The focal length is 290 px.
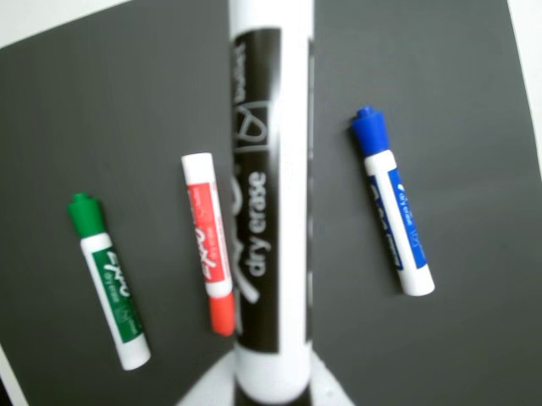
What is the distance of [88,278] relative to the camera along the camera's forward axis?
212 millimetres

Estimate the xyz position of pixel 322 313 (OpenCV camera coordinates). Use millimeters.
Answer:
(38, 77, 212)

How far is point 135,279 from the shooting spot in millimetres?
210

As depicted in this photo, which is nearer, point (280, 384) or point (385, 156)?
point (280, 384)

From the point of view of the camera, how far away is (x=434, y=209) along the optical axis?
7.69 inches

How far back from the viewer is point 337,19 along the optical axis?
18.5 centimetres

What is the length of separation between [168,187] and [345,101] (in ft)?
0.427

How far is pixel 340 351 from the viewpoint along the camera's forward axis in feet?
0.710

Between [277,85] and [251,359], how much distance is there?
59 millimetres

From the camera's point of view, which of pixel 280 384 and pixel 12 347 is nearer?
pixel 280 384

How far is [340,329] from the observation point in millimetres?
213

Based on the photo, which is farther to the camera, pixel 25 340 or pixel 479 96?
pixel 25 340

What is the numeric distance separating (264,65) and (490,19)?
0.206 meters

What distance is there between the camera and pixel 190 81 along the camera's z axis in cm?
19.2

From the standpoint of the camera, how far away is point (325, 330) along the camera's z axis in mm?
213

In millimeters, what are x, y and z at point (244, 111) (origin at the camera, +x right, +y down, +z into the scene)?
(-5, -20, 61)

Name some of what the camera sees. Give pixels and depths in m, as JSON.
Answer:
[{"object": "green marker", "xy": [108, 280], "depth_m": 0.195}, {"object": "red marker", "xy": [209, 241], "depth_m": 0.185}, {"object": "mat", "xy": [128, 101], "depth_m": 0.194}, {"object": "black marker", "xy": [269, 212], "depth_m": 0.061}, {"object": "blue marker", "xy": [391, 199], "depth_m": 0.177}]

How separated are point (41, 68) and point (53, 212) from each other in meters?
0.097
